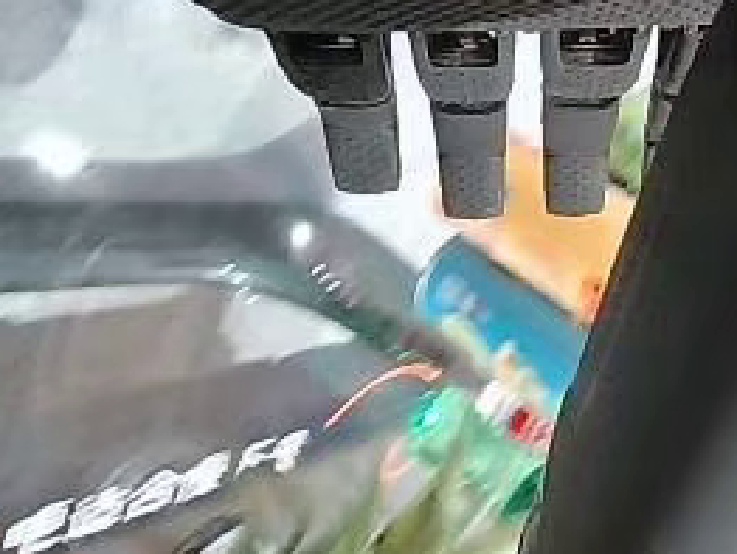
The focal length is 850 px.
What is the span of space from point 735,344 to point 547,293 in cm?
34.4

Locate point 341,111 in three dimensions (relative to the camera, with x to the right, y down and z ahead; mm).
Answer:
(-4, -30, 158)

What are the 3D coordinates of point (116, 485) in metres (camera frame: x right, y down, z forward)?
(-0.122, 0.104, 0.457)

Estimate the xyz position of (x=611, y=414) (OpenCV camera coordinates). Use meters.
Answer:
(0.020, 0.011, 0.068)

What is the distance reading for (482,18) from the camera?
0.09 m

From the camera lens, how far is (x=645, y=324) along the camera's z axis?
6.3cm

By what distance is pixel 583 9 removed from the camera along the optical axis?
8.7 cm

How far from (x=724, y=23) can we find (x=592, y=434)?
3.6cm

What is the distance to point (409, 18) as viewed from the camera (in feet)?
0.33

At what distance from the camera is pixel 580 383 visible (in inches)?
3.03

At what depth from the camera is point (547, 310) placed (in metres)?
0.39

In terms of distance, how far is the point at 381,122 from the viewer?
6.35 inches

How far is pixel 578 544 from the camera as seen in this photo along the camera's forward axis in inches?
2.91

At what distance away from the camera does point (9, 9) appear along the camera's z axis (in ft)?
0.93
